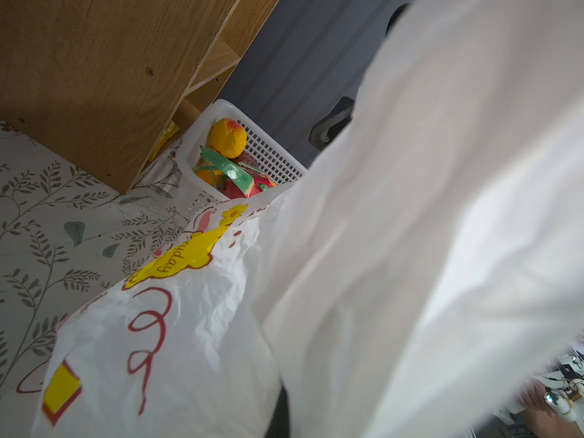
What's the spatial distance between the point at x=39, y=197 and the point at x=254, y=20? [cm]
Straight line: 45.1 centimetres.
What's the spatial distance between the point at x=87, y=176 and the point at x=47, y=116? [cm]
Straight line: 7.2 centimetres.
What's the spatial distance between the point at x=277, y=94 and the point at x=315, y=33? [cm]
Straight line: 14.8 centimetres.
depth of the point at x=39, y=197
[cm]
About 29.1 centimetres.
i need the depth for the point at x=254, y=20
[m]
Roughly 0.492 metres.
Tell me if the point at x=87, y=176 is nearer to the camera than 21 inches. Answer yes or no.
Yes.
